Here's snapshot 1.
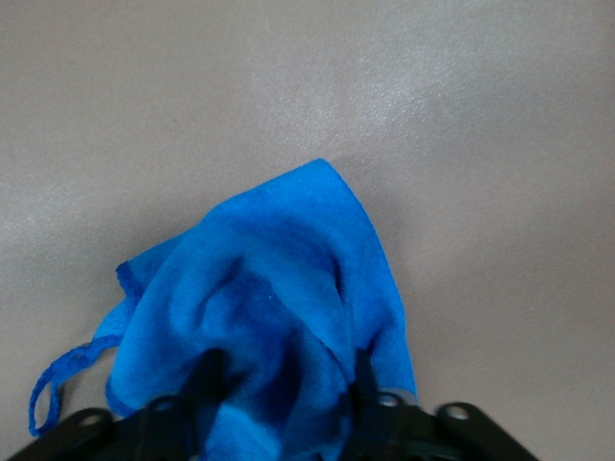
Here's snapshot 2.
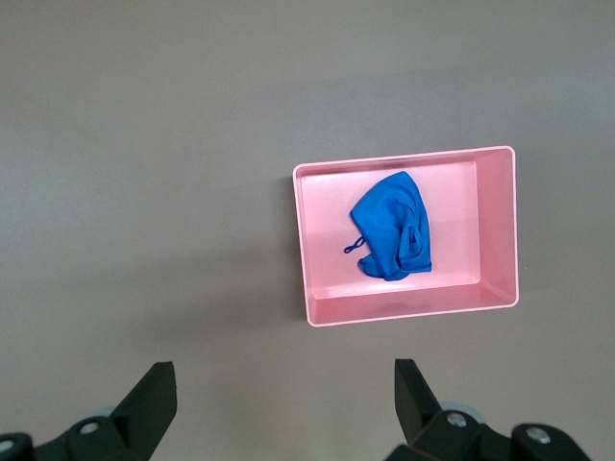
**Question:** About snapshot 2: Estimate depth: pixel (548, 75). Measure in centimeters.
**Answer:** About 61.5 centimetres from the camera.

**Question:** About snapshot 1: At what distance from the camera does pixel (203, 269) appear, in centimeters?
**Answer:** 12.3 centimetres from the camera.

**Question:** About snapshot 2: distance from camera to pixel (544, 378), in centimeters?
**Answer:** 68.0 centimetres or so.

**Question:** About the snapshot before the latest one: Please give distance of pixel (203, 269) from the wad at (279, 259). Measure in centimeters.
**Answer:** The distance is about 2.5 centimetres.

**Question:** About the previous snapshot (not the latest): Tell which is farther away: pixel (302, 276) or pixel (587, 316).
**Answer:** The more distant is pixel (587, 316).

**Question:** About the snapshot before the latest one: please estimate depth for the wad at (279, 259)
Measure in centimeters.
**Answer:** I'd estimate 12.4 centimetres.

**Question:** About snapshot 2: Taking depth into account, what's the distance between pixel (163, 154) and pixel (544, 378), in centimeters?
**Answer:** Straight line: 79.0 centimetres.

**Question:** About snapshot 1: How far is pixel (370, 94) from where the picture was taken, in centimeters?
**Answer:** Its depth is about 14.2 centimetres.

